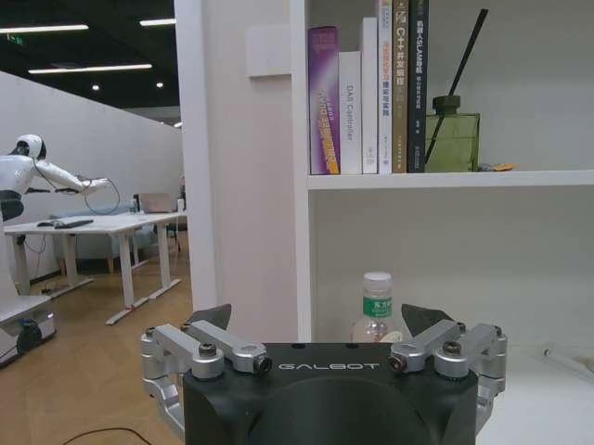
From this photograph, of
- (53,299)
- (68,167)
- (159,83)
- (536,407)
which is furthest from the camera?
(159,83)

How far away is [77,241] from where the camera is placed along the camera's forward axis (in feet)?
13.577

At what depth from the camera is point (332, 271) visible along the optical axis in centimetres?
72.7

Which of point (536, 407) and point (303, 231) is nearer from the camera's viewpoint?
point (303, 231)

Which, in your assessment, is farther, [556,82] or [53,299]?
[53,299]

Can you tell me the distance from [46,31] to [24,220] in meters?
3.776

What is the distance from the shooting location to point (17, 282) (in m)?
3.063

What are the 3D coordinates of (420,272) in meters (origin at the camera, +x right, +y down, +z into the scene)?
(0.241, 0.088, 0.714)

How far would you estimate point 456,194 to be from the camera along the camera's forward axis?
2.239ft

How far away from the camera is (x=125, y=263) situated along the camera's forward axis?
9.561 feet

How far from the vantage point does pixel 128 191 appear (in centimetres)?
516.0

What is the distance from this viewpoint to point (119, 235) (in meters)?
2.890

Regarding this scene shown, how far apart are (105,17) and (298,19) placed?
6167 mm

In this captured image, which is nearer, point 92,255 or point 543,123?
point 543,123

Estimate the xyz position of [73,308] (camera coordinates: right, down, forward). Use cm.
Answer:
(-191.5, 69.3, 309.9)

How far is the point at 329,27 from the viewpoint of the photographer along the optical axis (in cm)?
49.7

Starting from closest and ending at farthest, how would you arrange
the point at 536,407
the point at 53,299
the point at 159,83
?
the point at 536,407 → the point at 53,299 → the point at 159,83

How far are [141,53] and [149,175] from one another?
6.082ft

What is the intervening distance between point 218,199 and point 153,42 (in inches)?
240.26

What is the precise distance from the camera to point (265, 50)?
68.4 centimetres

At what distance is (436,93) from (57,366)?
8.163 feet

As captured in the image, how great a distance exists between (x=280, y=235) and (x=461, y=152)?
0.360m

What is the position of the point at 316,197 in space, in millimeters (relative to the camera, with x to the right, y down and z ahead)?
(34, -56, 693)
